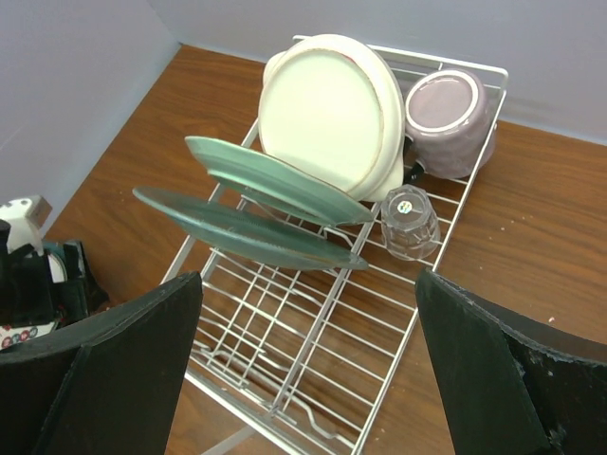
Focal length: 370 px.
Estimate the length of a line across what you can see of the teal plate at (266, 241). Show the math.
Actual size ≈ 17.6 cm
Edges: (154, 208), (363, 269)
Size in pixels = sqrt((363 - 154)^2 + (269 - 208)^2) = 218 px
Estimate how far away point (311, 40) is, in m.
0.385
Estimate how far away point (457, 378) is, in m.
0.107
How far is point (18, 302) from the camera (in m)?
0.413
